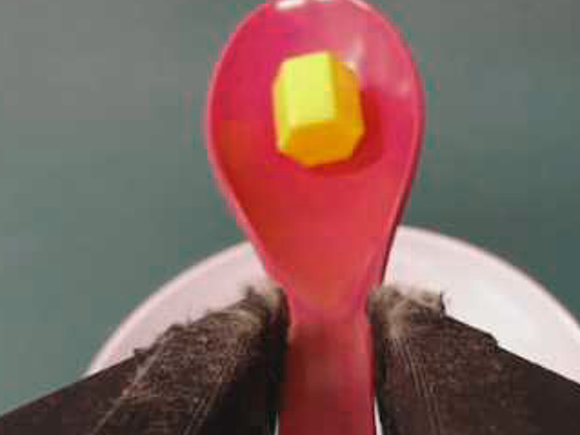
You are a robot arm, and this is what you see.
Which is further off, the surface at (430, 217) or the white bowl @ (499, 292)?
The surface at (430, 217).
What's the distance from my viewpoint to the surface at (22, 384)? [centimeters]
Around 40.2 cm.
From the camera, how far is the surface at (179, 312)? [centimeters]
Around 35.6 cm.
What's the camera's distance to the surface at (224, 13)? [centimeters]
Around 50.5 cm.
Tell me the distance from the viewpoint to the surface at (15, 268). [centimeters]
Around 43.3 cm.
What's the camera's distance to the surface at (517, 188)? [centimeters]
Around 43.0 cm.
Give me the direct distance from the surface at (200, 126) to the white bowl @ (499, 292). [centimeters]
Around 16.7 cm.
